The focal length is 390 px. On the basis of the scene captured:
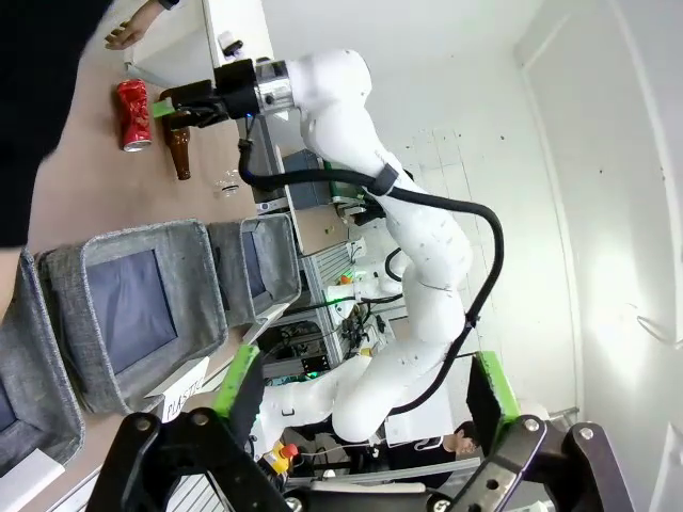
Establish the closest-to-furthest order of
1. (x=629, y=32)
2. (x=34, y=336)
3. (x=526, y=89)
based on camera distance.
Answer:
1. (x=34, y=336)
2. (x=629, y=32)
3. (x=526, y=89)

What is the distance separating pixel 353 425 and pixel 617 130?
2364mm

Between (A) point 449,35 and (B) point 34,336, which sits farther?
(A) point 449,35

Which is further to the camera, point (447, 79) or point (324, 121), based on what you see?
point (447, 79)

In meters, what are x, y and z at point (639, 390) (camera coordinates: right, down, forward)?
(2.245, 0.973, 2.175)

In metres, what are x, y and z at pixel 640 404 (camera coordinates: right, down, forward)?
(2.265, 1.083, 2.152)

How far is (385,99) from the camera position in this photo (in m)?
3.568

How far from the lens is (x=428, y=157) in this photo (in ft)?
11.795

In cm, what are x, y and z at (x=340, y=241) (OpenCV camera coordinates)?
(-0.3, -14.4, 277.9)

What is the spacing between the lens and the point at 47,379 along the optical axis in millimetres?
309

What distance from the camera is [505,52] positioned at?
10.352 feet

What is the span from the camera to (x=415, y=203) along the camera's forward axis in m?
0.517

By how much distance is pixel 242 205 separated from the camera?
1.002 m

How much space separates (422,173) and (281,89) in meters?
3.271

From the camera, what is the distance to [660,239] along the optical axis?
5.641ft

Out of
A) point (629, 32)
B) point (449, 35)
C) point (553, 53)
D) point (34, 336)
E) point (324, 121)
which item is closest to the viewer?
point (34, 336)

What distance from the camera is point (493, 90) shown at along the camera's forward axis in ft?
10.871

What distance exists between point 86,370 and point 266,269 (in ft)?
2.142

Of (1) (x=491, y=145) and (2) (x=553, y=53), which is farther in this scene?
(1) (x=491, y=145)

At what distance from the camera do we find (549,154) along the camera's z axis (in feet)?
10.663

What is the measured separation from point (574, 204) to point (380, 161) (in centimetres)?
317.5

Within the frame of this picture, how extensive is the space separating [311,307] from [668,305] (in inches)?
85.07

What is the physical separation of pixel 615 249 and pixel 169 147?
2893 mm
